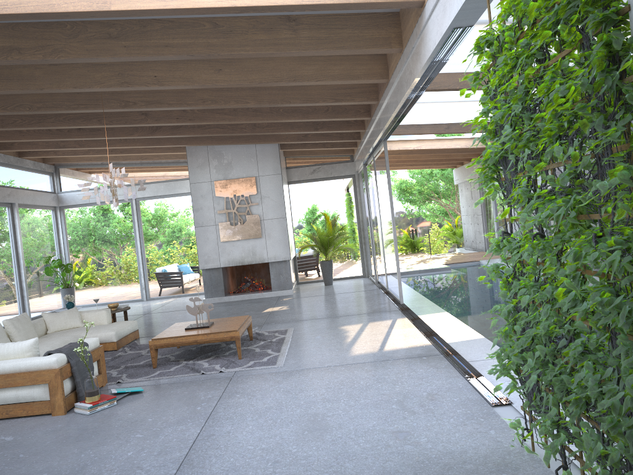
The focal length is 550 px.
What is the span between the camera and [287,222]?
1211 centimetres

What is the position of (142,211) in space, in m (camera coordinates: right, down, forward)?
(-4.53, -0.67, 14.28)

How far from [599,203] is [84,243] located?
14.2 meters

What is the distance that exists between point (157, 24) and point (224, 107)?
2459mm

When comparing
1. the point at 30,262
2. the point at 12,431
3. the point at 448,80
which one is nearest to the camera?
the point at 12,431

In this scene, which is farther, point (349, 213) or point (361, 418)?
point (349, 213)

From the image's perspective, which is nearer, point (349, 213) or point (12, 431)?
point (12, 431)

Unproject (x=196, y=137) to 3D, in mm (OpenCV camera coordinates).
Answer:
(-2518, -2091, 11481)

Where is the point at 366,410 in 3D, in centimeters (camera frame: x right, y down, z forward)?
(38, 131, 417)

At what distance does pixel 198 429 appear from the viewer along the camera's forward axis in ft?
13.6

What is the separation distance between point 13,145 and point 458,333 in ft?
32.7

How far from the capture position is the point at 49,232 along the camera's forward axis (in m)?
13.8

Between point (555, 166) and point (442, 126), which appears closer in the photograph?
point (555, 166)

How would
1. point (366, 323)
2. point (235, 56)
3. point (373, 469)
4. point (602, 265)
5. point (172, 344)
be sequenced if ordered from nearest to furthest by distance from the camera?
point (602, 265) → point (373, 469) → point (235, 56) → point (172, 344) → point (366, 323)

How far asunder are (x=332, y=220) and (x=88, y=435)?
1041 cm

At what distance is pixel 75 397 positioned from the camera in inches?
201

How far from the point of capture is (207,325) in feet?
22.1

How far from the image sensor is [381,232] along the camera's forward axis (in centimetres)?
1081

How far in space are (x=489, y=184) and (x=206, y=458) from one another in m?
2.47

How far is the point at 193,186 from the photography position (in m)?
12.1

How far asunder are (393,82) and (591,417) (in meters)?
4.90

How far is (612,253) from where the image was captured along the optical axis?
6.40 feet

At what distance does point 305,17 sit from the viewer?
558 centimetres
